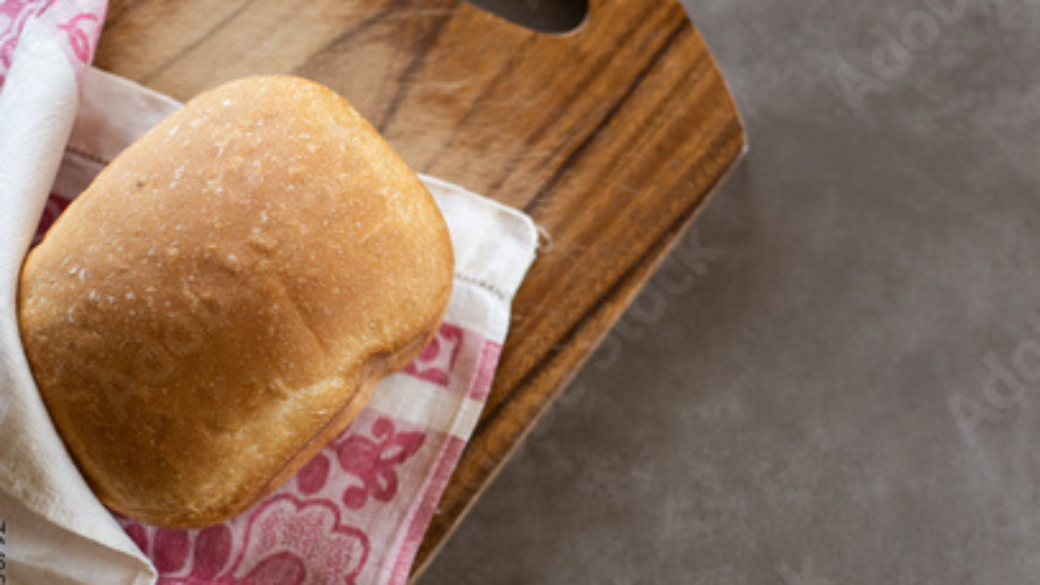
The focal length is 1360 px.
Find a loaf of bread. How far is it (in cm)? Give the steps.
Pixel: (228, 297)
Edges: (85, 476), (371, 129)
Apparent size = √((371 − 85)² + (476 − 129)²) = 450 px
Physical size ≈ 17.0 cm
Depth = focal length × physical size / apparent size = 1360 × 17.0 / 450 = 51.4 cm
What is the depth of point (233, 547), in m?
0.575
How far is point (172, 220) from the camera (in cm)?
50.6
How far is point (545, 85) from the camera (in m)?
0.635
